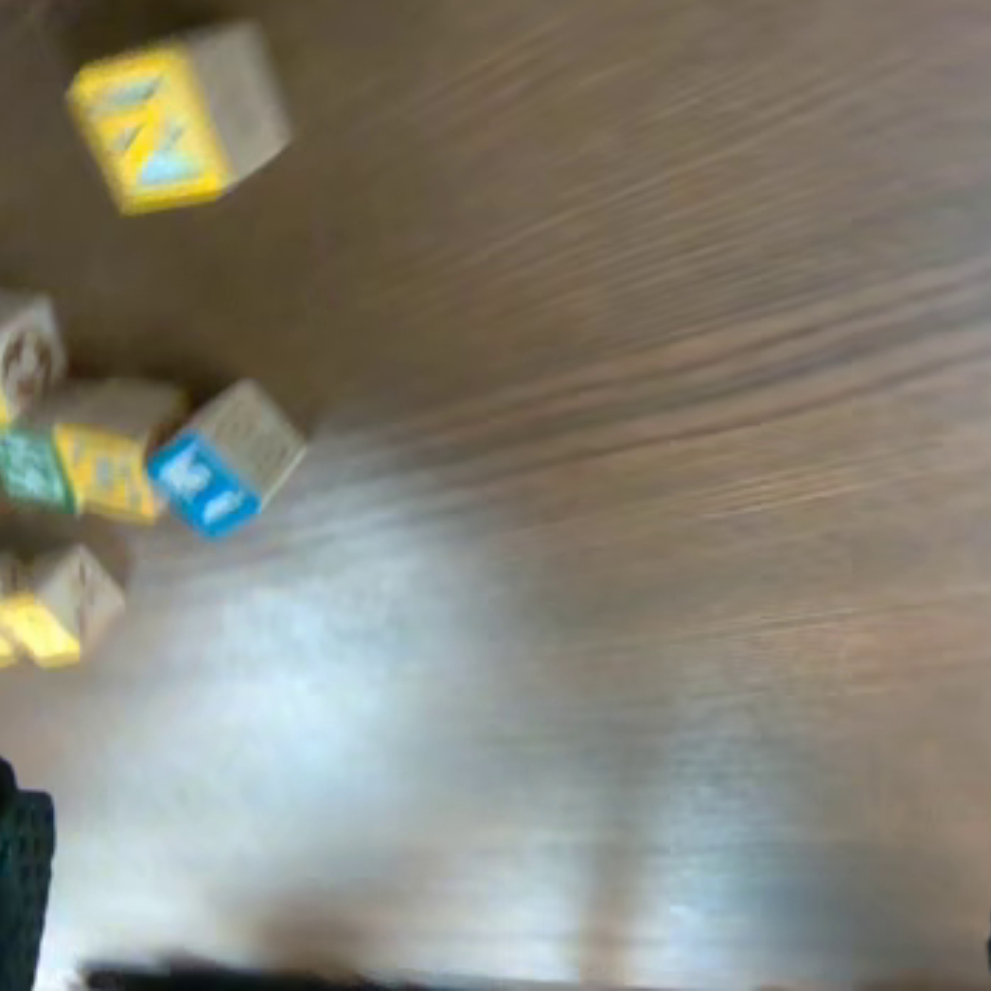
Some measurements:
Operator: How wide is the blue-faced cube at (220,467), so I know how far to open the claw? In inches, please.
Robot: 1.7 in
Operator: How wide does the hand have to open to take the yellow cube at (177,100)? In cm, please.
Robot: 4.5 cm
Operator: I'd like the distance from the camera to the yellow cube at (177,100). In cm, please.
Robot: 19.9 cm
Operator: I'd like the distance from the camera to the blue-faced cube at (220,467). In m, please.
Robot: 0.268 m
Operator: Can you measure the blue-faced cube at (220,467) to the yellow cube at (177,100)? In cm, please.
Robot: 10.5 cm
